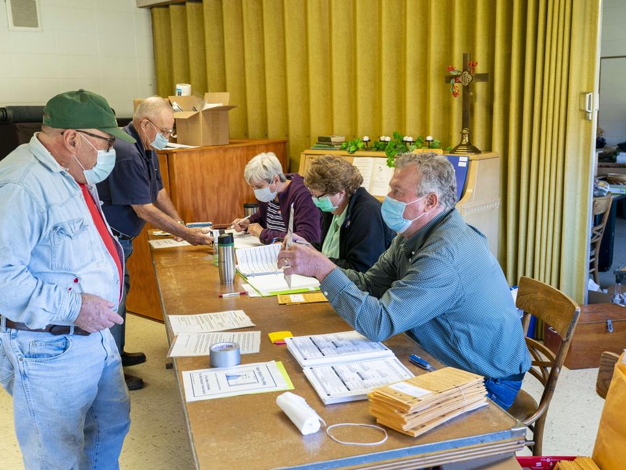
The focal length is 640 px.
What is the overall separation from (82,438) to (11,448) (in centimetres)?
144

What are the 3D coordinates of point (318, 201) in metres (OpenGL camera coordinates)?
(0.03, 0.17, -3.21)

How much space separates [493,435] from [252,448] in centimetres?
59

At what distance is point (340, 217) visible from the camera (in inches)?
128

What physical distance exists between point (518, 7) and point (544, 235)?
59.6 inches

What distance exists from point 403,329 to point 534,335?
2.85 meters

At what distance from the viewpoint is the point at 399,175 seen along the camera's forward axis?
2.32 meters

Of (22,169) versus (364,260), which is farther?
(364,260)

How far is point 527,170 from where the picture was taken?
4.34 m

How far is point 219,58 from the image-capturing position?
6.06 metres

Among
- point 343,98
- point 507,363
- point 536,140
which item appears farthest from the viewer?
point 343,98

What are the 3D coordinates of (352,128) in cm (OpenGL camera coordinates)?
(33, 88, -526)

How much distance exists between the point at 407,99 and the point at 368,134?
0.50 metres

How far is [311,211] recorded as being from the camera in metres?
3.66

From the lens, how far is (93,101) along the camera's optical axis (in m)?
2.02

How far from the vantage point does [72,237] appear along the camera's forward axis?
197 cm

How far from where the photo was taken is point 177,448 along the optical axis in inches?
127

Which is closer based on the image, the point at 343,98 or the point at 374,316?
the point at 374,316

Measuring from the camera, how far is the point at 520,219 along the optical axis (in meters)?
4.43

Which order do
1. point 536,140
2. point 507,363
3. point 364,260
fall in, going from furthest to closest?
point 536,140 → point 364,260 → point 507,363

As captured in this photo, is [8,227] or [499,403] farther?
[499,403]

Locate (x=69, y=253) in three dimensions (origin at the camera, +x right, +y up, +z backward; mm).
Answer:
(-747, -57, -1957)

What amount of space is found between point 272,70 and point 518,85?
2228 mm
